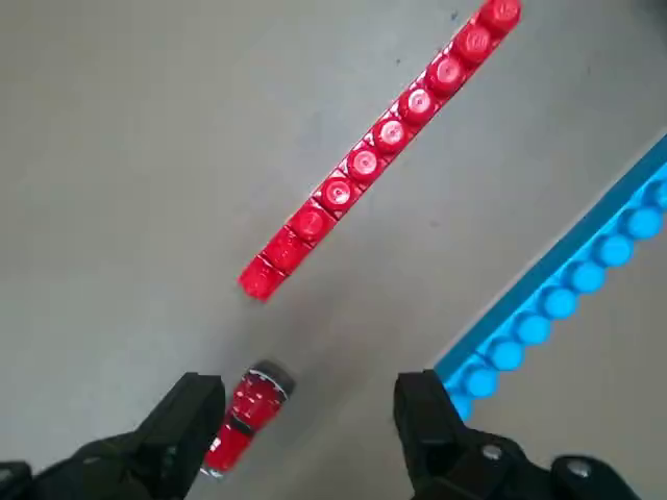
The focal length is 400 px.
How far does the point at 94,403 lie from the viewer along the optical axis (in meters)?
0.39

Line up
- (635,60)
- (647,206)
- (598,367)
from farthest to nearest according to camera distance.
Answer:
(598,367) > (635,60) > (647,206)

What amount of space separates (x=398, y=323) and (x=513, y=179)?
17.2 cm

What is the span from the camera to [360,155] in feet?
1.05

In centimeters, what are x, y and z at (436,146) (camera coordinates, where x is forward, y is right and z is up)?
(36.6, 9.0, 9.8)

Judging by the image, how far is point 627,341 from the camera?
1.305ft

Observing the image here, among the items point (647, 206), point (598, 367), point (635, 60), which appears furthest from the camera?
point (598, 367)

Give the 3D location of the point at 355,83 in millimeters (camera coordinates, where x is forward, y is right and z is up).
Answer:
(356, 17, 151)

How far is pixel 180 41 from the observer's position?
13.67 inches

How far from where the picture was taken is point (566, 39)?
14.01 inches

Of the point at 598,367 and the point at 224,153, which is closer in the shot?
the point at 224,153

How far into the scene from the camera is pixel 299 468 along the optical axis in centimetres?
40.7

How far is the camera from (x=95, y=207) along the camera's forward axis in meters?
0.36

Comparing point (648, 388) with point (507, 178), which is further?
point (648, 388)

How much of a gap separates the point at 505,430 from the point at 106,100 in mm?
494

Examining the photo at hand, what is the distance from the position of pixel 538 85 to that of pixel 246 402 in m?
0.39

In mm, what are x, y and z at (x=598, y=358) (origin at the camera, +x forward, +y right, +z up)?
(400, 262, -105)

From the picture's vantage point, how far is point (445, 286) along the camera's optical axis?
15.15 inches

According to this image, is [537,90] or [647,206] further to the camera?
[537,90]

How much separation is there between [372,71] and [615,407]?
0.41m

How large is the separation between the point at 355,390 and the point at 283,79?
0.980 feet

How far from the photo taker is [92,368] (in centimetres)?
38.6

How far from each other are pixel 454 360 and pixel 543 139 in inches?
8.69
